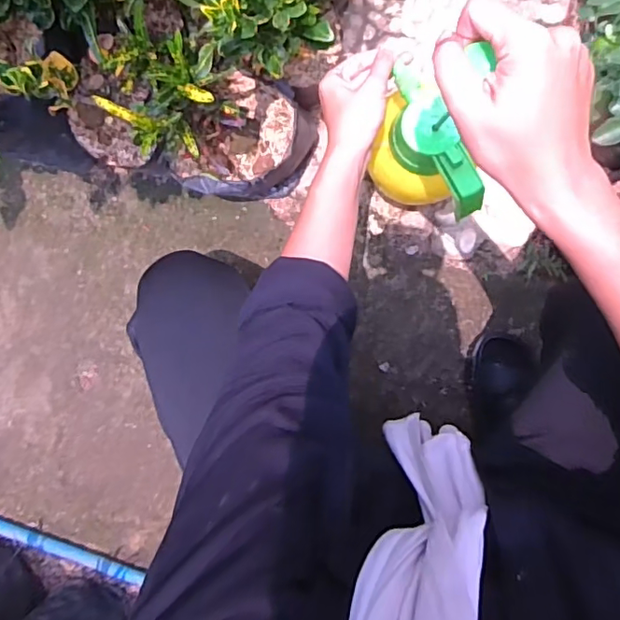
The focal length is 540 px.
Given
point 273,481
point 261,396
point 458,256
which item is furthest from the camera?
point 458,256

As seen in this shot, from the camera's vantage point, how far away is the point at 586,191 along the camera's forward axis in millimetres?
285

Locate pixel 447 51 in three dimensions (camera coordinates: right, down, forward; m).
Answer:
(0.075, -0.139, 0.274)

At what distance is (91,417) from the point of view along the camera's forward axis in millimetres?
813

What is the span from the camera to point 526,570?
0.324 meters

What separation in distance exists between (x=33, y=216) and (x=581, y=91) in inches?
29.53

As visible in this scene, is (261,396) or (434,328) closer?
(261,396)

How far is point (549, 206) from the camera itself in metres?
0.288

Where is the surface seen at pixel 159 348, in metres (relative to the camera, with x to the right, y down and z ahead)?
(-0.165, 0.039, 0.611)

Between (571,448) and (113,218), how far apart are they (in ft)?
2.100

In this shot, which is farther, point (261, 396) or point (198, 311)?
point (198, 311)

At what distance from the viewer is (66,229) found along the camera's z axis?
30.91 inches

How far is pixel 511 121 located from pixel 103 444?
73.4cm

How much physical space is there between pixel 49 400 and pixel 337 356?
56.8 centimetres

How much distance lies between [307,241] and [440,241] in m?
0.360

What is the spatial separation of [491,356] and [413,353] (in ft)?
0.354

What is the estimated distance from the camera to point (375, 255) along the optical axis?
2.482 feet

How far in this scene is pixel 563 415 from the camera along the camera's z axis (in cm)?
45.9

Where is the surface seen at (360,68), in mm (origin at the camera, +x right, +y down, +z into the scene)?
(48, -226, 477)

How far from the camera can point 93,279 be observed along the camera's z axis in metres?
0.788

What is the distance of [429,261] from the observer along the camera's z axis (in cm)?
75.1

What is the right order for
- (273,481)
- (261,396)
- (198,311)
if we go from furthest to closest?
(198,311), (261,396), (273,481)

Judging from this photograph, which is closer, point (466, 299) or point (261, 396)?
point (261, 396)
